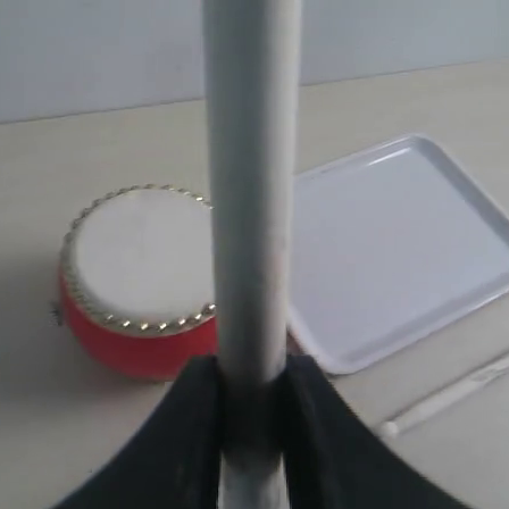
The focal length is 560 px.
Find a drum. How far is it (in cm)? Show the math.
Pixel: (136, 277)
Opposite edges: (132, 187), (141, 377)
Span in the image = √((141 - 132)² + (377 - 187)²) = 190 px
True span ≈ 13.7 cm
Depth = focal length × true span / span in the image = 560 × 13.7 / 190 = 40.4 cm
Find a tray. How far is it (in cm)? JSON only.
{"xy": [403, 247], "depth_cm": 53.0}
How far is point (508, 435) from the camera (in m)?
0.443
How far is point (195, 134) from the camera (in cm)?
59.0
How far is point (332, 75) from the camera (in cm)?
62.8
